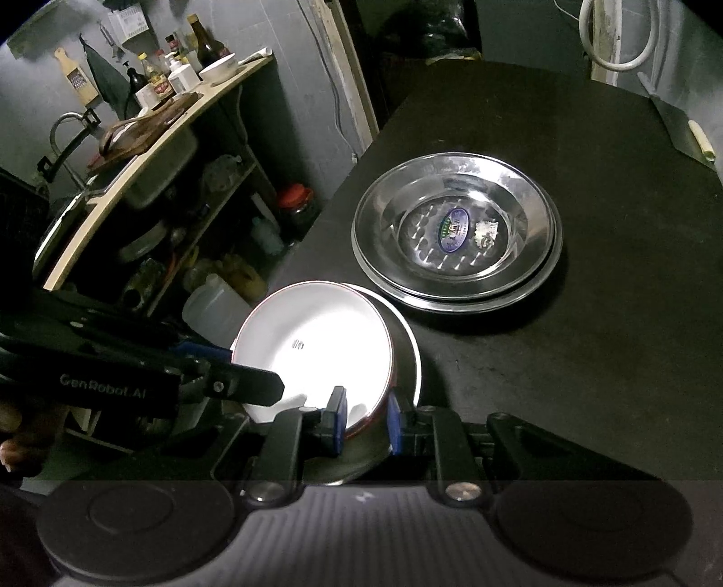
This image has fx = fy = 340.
What is the Euclidean distance between the steel bowl seen at <409, 361> and point <287, 464>? (in inches) Roughly is fine. Use a full sentence.
Answer:
The vector from the steel bowl seen at <409, 361> to point <287, 464> has a length of 4 inches.
Given the steel bowl seen at <409, 361> and the red-lidded jar seen at <296, 203>, return the one farther from the camera. Use a full sentence.
Answer:
Looking at the steel bowl seen at <409, 361> and the red-lidded jar seen at <296, 203>, the one further back is the red-lidded jar.
Guess how far the white enamel bowl seen at <312, 347> is from the lens. (in inches) Roughly is fine. Use a full sentence.
Answer:
The estimated depth of the white enamel bowl seen at <312, 347> from the camera is 7 inches.
From the camera, how far is the plastic jug seen at <212, 302>? (in inches) Roughly is fine. Use a full sentence.
Answer:
The plastic jug seen at <212, 302> lies at roughly 41 inches from the camera.
